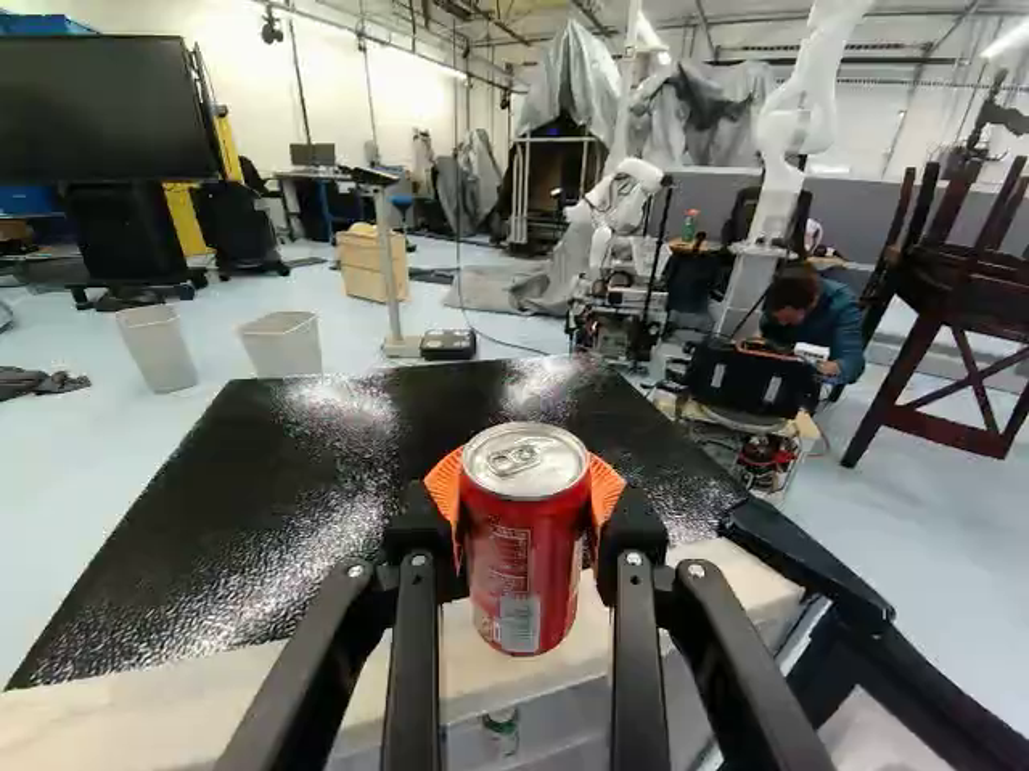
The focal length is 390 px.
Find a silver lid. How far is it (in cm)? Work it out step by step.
Location: (523, 461)
Opposite edges: (462, 461), (587, 461)
Span in pixels = 587 − 462 = 125 px
True span ≈ 5.4 cm
Depth = focal length × true span / span in pixels = 390 × 5.4 / 125 = 16.8 cm
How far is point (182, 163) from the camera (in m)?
2.593
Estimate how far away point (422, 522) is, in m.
0.135
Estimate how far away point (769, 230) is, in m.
1.326
